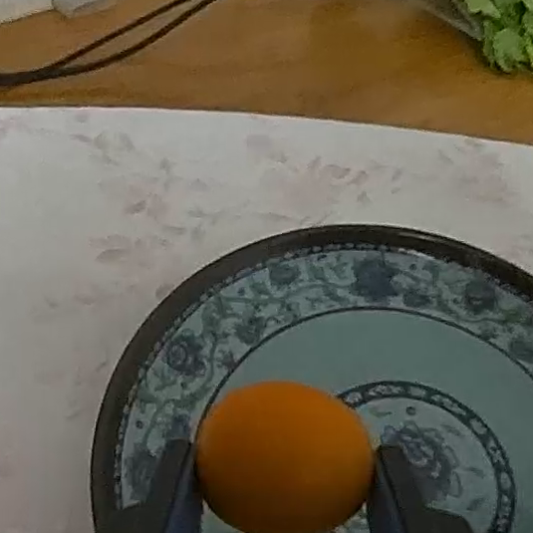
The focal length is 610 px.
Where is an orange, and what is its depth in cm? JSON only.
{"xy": [284, 456], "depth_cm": 10.6}
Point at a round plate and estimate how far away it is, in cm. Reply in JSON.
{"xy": [455, 353], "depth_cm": 20.1}
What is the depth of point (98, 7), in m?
0.353
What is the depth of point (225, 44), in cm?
33.9
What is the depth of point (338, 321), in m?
0.202
